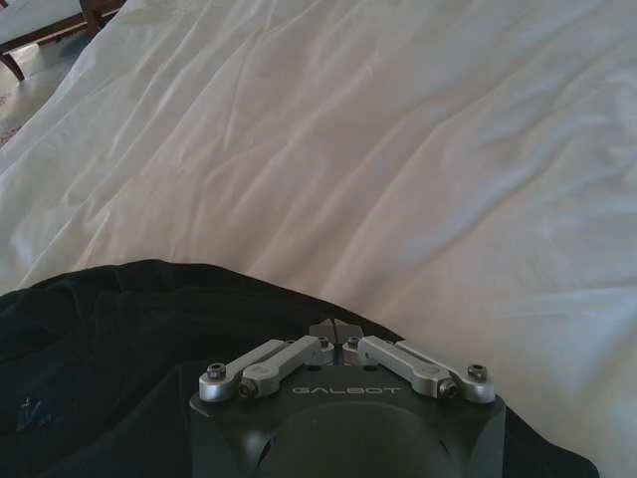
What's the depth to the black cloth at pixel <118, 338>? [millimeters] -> 281
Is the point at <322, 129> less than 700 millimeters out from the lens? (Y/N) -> Y
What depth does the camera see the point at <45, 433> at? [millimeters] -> 275
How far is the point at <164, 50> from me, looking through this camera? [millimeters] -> 691
